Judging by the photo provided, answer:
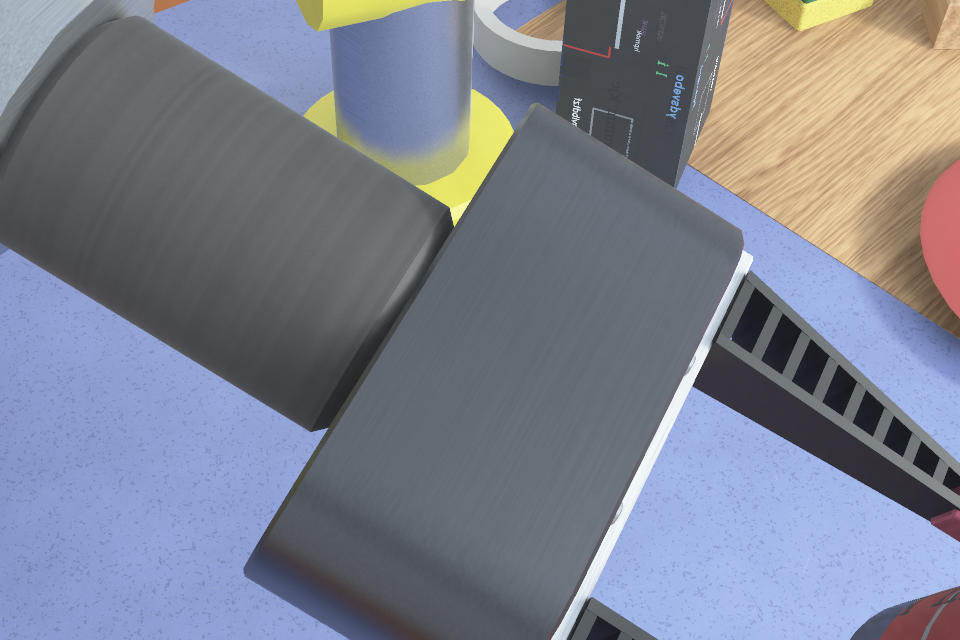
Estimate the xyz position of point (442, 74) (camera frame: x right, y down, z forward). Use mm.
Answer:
(-16, -108, 580)

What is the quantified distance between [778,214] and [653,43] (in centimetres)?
12.0

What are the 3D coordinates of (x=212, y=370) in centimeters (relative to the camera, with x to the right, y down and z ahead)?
(-5.1, 1.0, 25.4)

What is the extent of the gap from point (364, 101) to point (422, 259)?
359 millimetres

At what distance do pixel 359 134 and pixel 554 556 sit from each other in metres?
0.407

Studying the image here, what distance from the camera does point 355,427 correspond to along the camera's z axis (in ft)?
0.741

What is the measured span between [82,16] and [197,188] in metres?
0.037

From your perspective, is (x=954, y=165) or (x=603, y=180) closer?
(x=603, y=180)

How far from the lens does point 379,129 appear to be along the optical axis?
0.599 metres

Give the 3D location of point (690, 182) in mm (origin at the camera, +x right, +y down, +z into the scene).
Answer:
(109, -71, 682)

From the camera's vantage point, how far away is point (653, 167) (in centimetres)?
66.1

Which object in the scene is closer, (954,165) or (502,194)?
(502,194)

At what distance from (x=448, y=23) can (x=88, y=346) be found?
219 mm

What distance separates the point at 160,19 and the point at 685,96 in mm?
316

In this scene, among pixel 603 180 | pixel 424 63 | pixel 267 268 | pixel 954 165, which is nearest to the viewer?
pixel 267 268

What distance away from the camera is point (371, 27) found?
1.822 feet

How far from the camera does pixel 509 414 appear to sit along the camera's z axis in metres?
0.234

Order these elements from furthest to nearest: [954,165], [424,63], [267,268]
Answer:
[954,165] > [424,63] > [267,268]

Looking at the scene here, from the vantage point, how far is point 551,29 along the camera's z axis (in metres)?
0.758

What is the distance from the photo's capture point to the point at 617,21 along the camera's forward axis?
0.605 metres

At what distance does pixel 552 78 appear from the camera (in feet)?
2.370

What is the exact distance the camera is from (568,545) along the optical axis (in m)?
0.229
